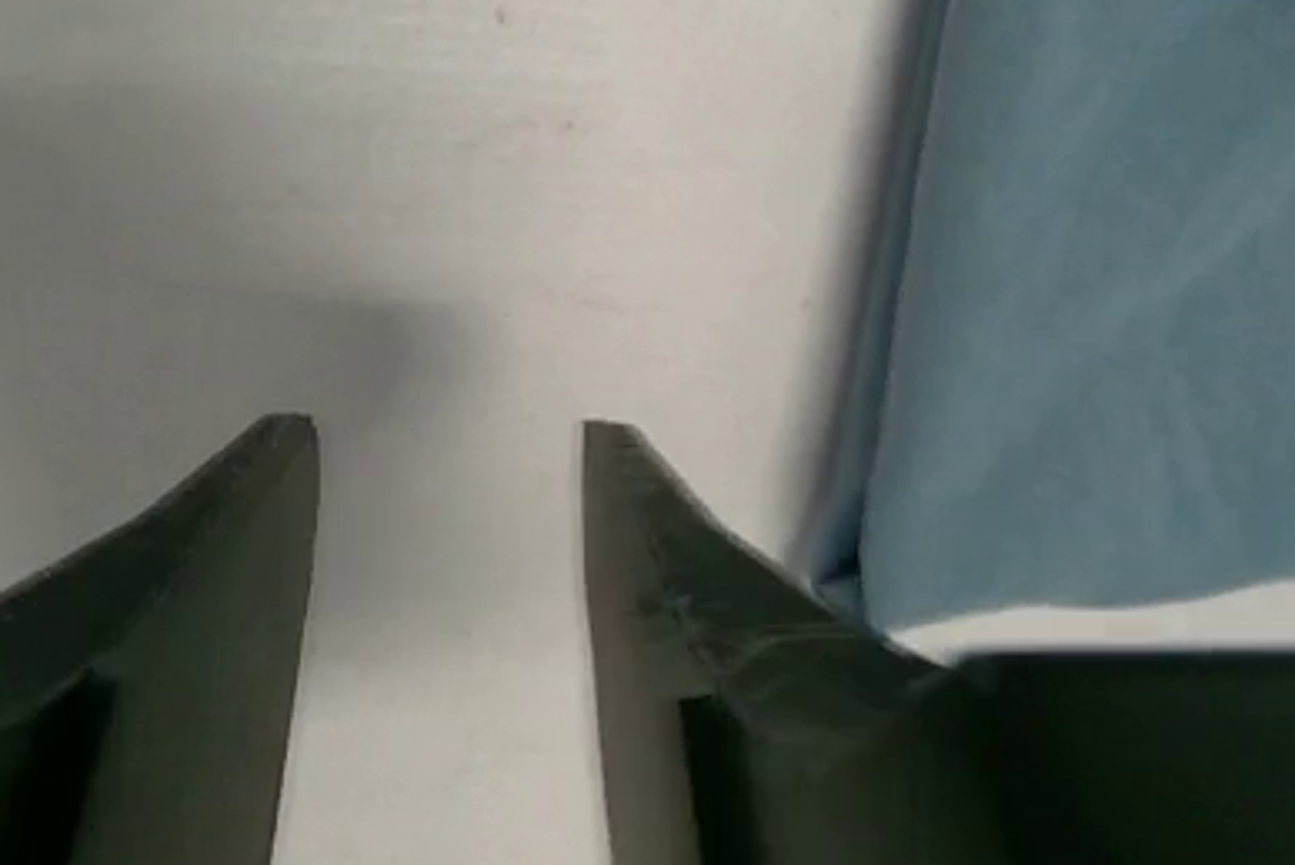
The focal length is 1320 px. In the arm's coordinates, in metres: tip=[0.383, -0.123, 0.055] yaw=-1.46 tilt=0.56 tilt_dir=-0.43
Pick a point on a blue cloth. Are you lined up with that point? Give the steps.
Blue cloth: pixel (1233, 322)
Where the gripper would land: (368, 313)
Offset right in the picture ≈ 0.135 m
Offset up in the picture ≈ -0.011 m
Picture right, in the arm's axes = (cos(yaw), sin(yaw)) = (cos(-1.46), sin(-1.46)) = (0.111, -0.994)
Picture up, in the arm's axes = (-sin(yaw), cos(yaw)) = (0.994, 0.111)
Move = offset right * picture right + offset up * picture up = 0.135 * (0.111, -0.994) + (-0.011) * (0.994, 0.111) = (0.004, -0.135) m
Target = tip + move = (0.383, -0.123) + (0.004, -0.135) = (0.387, -0.258) m
Length of the move = sqrt(0.004^2 + (-0.135)^2) = 0.135 m
Lined up (within 0.02 m)? 0.135 >= 0.02, so no
